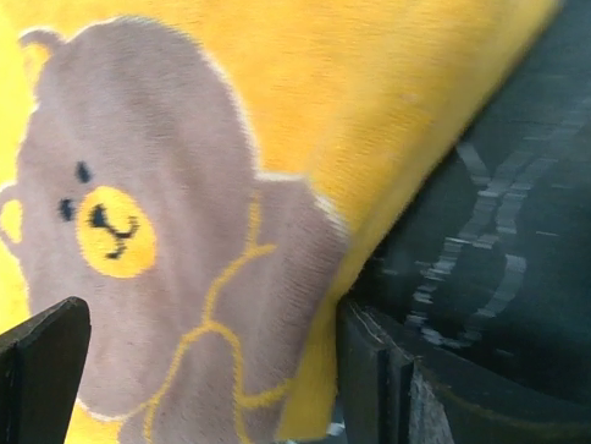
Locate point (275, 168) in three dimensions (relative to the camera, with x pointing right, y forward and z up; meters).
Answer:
(-0.007, 0.164, 0.016)

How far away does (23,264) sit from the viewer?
0.244 metres

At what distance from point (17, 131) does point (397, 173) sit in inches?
7.50

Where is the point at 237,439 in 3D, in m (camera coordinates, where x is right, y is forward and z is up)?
(-0.019, 0.167, -0.070)

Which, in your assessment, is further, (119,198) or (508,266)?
(119,198)

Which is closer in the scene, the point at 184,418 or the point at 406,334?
the point at 406,334

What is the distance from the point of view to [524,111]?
130 millimetres

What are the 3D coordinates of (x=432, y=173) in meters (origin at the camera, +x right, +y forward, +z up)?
(0.035, 0.142, 0.012)

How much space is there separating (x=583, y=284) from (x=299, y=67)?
0.093 metres

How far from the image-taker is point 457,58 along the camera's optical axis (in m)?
0.132

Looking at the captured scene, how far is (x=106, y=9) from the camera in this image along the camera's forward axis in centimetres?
20.1

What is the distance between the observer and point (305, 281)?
0.504 ft

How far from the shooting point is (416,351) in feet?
0.329

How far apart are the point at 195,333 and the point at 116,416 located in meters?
0.060

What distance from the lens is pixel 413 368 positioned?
9.2 centimetres

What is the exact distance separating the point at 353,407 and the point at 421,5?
99 mm

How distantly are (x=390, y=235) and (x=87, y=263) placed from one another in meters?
0.133

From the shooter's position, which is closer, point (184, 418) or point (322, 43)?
point (322, 43)

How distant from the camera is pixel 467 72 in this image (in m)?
0.133

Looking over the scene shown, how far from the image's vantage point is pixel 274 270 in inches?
6.37

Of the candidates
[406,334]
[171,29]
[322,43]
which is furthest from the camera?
[171,29]

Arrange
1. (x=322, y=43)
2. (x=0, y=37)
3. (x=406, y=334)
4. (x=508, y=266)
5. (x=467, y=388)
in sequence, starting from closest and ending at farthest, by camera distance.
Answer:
(x=467, y=388), (x=406, y=334), (x=508, y=266), (x=322, y=43), (x=0, y=37)

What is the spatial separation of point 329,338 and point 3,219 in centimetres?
18.8
